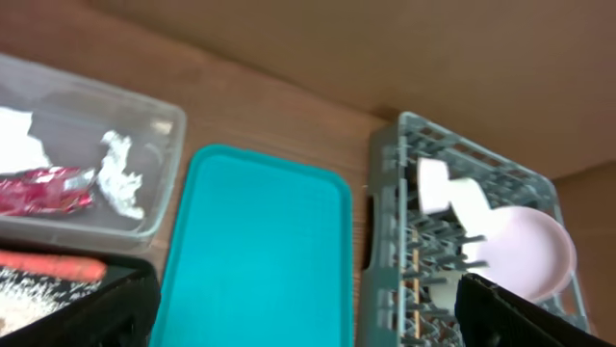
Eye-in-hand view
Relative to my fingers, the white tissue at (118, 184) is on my left.
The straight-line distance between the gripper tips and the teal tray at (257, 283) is forty-three centimetres.
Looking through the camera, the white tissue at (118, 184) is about forty-four centimetres away.
